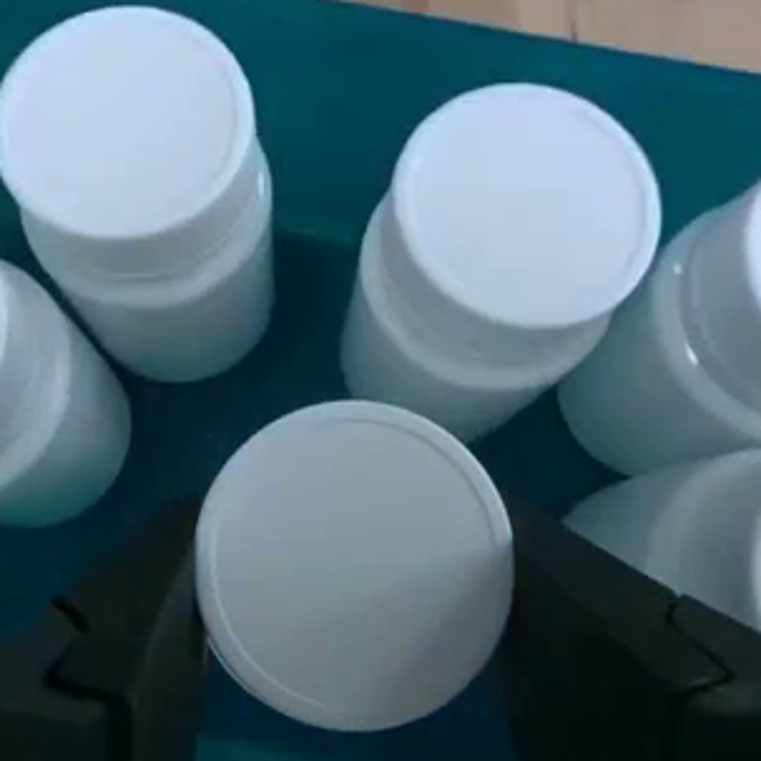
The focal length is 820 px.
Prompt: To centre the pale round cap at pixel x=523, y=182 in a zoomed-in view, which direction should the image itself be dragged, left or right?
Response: left

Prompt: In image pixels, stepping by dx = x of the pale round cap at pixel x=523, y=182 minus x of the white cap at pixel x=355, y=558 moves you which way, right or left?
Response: right

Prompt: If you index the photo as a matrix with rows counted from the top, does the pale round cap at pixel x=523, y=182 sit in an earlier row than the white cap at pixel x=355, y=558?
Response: yes

